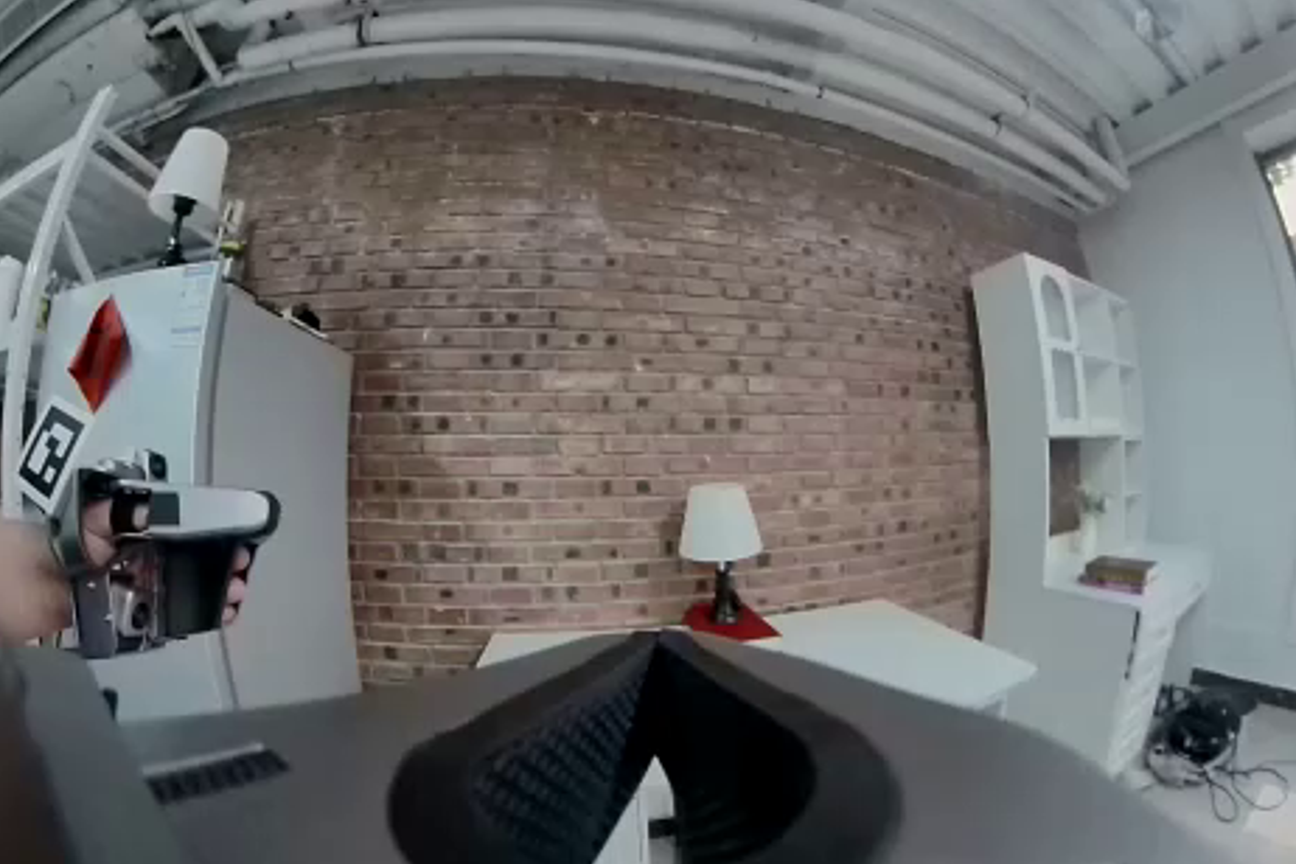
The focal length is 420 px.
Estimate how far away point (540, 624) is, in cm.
109.1
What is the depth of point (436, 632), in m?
1.033
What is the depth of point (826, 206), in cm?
138.5
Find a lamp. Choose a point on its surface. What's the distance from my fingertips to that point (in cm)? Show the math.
Where the fingertips would meet: at (630, 622), depth: about 10.7 cm
Lamp: at (719, 531), depth: about 101.9 cm
Ahead = object depth - fingertip depth = 101.9 - 10.7 = 91.2 cm
Right of the fingertips: about 16.3 cm
Down from the fingertips: about 21.4 cm
Straight-line distance = sqrt(ahead^2 + right^2 + down^2) = sqrt(91.2^2 + 16.3^2 + 21.4^2) = 95.1 cm
